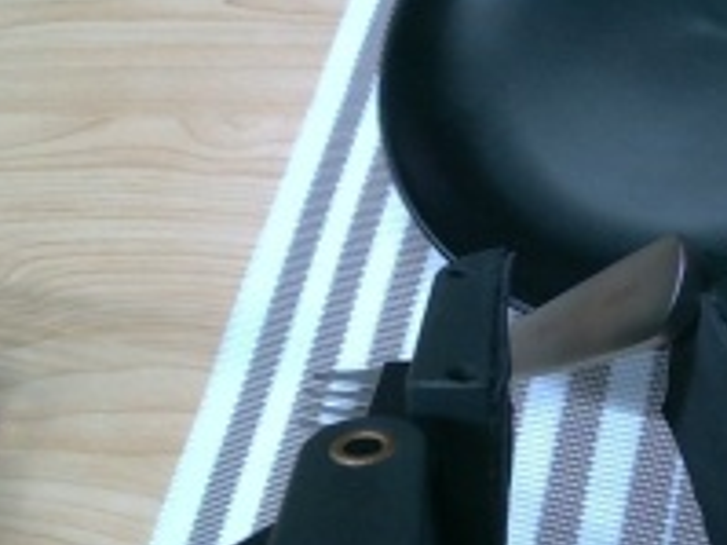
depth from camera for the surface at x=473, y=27 Somewhere near 10.5 inches.
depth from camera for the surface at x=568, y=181 Somewhere near 9.1 inches.
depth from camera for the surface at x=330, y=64 Somewhere near 12.5 inches.
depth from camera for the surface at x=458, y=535 Somewhere near 3.1 inches.
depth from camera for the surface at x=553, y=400 Somewhere near 8.6 inches.
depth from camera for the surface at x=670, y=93 Somewhere near 8.9 inches.
